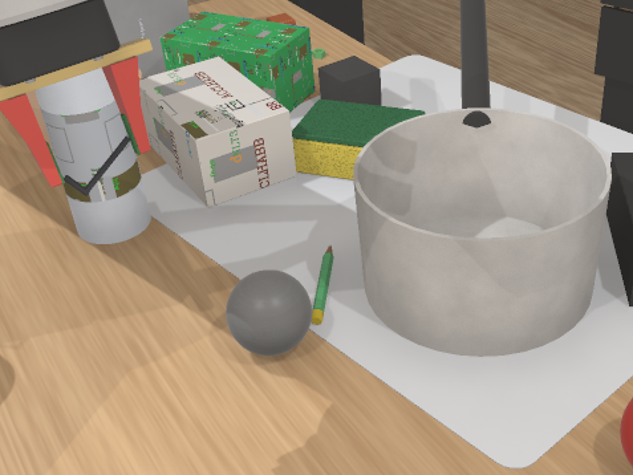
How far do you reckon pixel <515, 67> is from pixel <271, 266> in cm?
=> 185.3 cm
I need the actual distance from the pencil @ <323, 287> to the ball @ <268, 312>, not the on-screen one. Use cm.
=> 8.5 cm
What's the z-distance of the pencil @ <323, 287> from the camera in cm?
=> 63.5 cm
